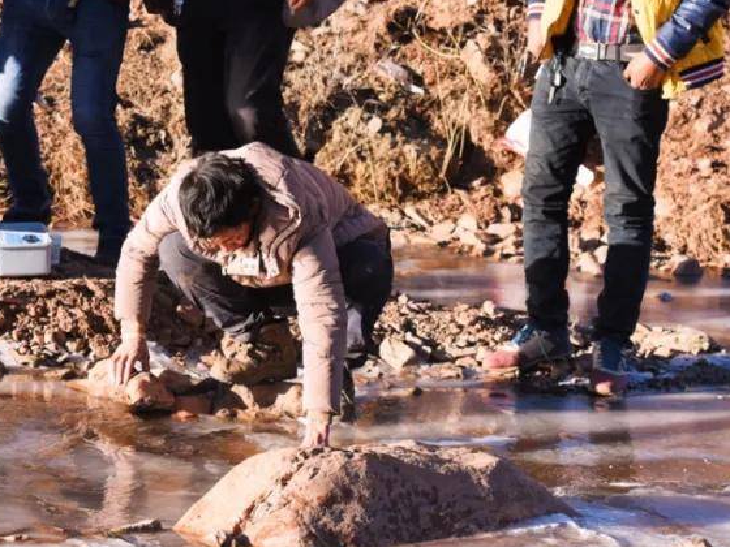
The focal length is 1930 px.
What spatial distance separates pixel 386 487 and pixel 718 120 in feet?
14.6

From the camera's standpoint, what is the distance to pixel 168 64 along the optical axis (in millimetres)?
8824

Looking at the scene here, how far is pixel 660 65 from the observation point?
18.2 feet

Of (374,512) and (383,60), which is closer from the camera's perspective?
(374,512)

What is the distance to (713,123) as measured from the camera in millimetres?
8704

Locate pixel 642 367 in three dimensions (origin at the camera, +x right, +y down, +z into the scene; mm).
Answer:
(909, 310, 6393)

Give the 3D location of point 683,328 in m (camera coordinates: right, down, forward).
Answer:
(1.10, 0.19, 6.76)

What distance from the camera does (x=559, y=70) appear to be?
5.84 metres

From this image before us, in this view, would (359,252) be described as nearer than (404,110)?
Yes

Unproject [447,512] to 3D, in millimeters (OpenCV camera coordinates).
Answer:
(203, 587, 4770)

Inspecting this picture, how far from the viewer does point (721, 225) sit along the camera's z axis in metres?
8.14

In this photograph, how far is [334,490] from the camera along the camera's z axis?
4633mm

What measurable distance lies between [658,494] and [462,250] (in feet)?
9.69

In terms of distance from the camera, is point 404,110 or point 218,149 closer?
point 218,149

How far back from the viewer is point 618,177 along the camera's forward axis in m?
5.85

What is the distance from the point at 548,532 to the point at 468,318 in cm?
184

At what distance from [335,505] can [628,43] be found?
182cm

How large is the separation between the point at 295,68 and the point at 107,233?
2711mm

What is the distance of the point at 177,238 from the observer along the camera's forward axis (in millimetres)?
5457

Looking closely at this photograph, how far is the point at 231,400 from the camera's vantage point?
5.82 metres

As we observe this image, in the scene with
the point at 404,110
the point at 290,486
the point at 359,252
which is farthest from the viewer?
the point at 404,110

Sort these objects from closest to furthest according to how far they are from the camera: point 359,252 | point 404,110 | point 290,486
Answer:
point 290,486, point 359,252, point 404,110

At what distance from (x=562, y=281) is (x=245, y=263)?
144cm
